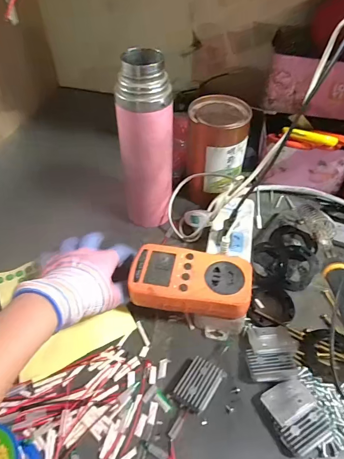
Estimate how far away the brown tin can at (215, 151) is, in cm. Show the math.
Opposite edges: (209, 94), (206, 207)
Actual size ≈ 16.5 cm
Size in the image = √((209 − 206)² + (207 − 94)²) = 113 px
Focal length ≈ 330 px
Distance = focal length × actual size ÷ size in the image = 330 × 16.5 ÷ 113 = 48.2 cm
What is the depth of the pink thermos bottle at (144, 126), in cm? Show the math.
Opposite edges: (144, 47), (143, 227)
Actual size ≈ 22.5 cm
Size in the image = √((144 − 143)² + (227 − 47)²) = 180 px
Distance = focal length × actual size ÷ size in the image = 330 × 22.5 ÷ 180 = 41.2 cm
